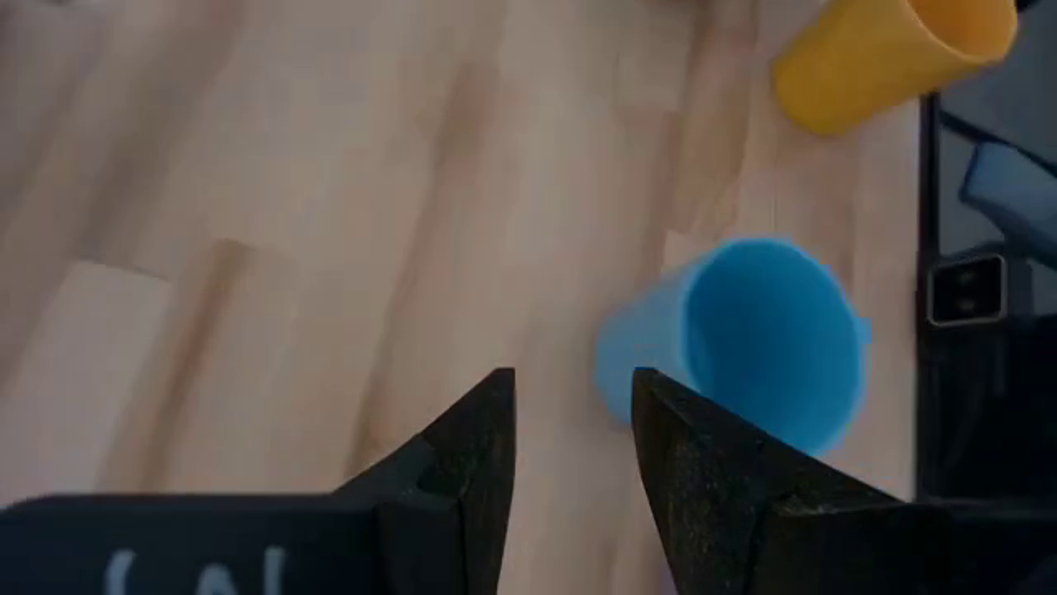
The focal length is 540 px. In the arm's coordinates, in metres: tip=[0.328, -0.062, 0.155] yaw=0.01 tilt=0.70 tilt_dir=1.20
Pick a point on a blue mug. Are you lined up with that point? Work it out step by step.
Blue mug: at (744, 324)
Where the gripper would land if lowered straight down: (453, 435)
Offset right in the picture ≈ 0.136 m
Offset up in the picture ≈ 0.054 m
Picture right, in the arm's axes = (cos(yaw), sin(yaw)) = (cos(0.01), sin(0.01)) = (1.000, 0.010)
Picture up, in the arm's axes = (-sin(yaw), cos(yaw)) = (-0.010, 1.000)
Move = offset right * picture right + offset up * picture up = 0.136 * (1.000, 0.010) + 0.054 * (-0.010, 1.000) = (0.135, 0.055) m
Target = tip + move = (0.328, -0.062) + (0.135, 0.055) = (0.463, -0.007) m
Distance to move = sqrt(0.135^2 + 0.055^2) = 0.146 m
Lined up (within 0.02 m)? 0.146 >= 0.02, so no
